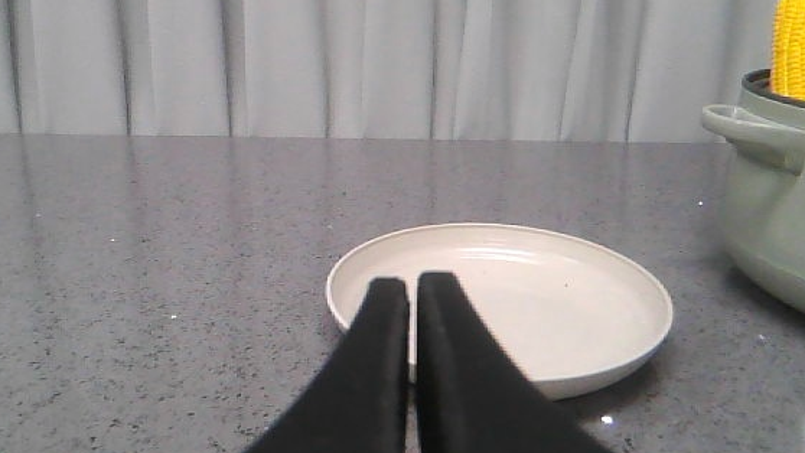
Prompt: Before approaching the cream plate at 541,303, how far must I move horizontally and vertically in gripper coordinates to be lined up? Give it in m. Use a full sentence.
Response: It's 0.083 meters right and 0.180 meters down in the gripper's frame.

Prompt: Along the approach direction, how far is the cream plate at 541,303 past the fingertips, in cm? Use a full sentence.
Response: The fingertips would draw level with the cream plate at 541,303 after a forward move of 26.5 centimeters.

